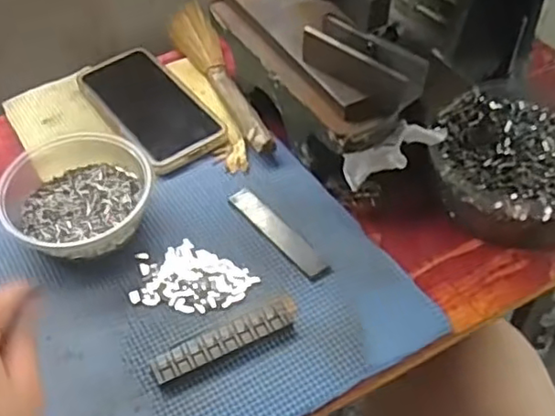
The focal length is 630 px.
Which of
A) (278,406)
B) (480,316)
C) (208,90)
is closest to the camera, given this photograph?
(278,406)

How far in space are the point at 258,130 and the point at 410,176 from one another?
5.05 inches

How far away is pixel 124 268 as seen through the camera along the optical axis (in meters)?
0.46

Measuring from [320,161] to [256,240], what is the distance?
9.3 centimetres

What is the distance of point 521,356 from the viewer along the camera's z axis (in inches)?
21.28

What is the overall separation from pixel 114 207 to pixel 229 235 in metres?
0.09

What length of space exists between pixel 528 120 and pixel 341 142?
0.16m

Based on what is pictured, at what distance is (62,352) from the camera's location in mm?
415

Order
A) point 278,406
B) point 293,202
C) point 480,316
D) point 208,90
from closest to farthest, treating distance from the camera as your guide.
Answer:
point 278,406 < point 480,316 < point 293,202 < point 208,90

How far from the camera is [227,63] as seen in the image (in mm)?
605

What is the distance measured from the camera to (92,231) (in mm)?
457

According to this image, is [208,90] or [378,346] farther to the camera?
[208,90]

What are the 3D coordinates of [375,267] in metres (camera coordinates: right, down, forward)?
(0.069, 0.045, 0.467)

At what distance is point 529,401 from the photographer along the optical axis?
1.721ft

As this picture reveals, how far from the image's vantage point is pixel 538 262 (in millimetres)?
482

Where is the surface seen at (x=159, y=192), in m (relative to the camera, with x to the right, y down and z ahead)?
(-0.098, -0.012, 0.511)

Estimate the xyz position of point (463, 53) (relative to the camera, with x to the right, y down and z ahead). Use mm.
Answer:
(154, -129, 566)

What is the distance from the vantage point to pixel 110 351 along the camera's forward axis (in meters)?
0.41

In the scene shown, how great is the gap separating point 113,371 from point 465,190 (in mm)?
286

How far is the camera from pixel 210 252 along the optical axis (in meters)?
0.47

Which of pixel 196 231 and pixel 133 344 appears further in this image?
pixel 196 231

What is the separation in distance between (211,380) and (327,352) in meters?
0.08

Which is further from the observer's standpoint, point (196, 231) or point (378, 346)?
point (196, 231)
